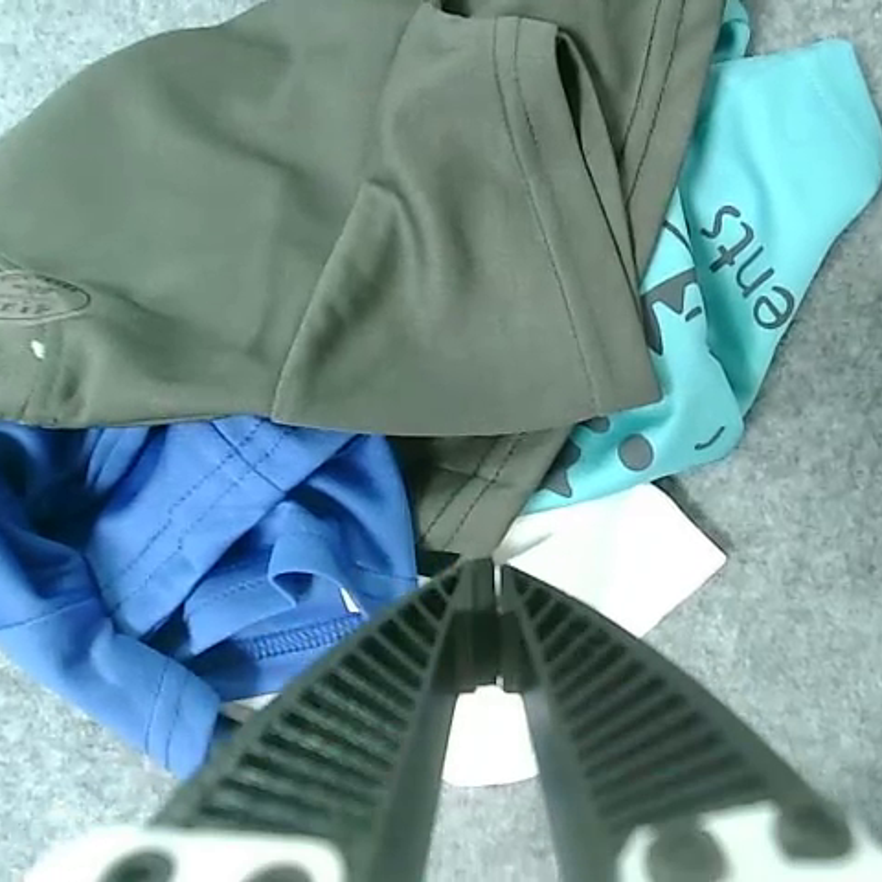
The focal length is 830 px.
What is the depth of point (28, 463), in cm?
23.0
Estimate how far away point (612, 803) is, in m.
0.082
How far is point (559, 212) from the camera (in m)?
0.233
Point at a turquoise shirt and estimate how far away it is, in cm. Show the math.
Position in the image: (767, 256)
Endpoints: (648, 482), (825, 40)
Size in the image = √((825 - 648)² + (482 - 40)²) = 476 px
True size ≈ 14.4 cm
Depth = focal length × true size / size in the image = 830 × 14.4 / 476 = 25.1 cm
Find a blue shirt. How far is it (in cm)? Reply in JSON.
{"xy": [162, 552], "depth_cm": 22.0}
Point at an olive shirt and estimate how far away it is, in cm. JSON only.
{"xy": [327, 219], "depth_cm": 24.1}
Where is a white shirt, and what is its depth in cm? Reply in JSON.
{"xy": [610, 552], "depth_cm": 24.9}
